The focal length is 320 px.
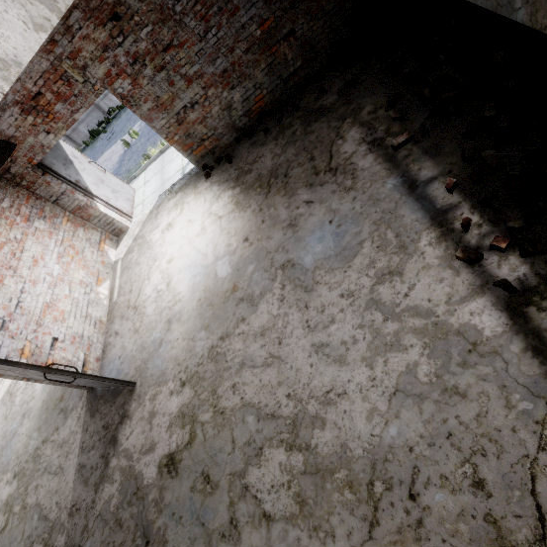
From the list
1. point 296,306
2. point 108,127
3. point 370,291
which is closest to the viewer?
point 370,291

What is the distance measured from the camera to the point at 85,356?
6047mm

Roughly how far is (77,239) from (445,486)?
7809mm

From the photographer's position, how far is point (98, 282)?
7106 millimetres

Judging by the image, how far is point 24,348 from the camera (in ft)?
17.4

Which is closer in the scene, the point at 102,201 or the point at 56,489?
the point at 56,489

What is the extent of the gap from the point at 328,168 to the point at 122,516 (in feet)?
18.3

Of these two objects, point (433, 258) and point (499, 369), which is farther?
point (433, 258)

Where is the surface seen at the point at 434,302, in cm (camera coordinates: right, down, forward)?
(161, 28, 307)

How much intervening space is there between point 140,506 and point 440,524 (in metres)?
3.62

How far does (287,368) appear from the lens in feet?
12.3

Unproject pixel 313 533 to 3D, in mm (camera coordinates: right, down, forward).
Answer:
(366, 2347, 2899)

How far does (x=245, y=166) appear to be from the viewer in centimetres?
614

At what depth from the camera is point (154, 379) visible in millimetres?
5085

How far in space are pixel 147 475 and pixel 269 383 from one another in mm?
2185

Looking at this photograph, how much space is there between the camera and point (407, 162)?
3950 mm

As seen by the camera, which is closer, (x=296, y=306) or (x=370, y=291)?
(x=370, y=291)

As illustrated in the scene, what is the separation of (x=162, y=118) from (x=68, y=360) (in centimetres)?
479

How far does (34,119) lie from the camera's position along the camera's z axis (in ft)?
19.1

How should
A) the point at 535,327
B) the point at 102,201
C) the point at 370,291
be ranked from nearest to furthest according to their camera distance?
the point at 535,327, the point at 370,291, the point at 102,201

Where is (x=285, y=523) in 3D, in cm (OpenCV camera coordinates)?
(12, 239, 308)

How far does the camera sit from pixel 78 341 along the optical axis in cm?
608

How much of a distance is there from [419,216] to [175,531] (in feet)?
15.0
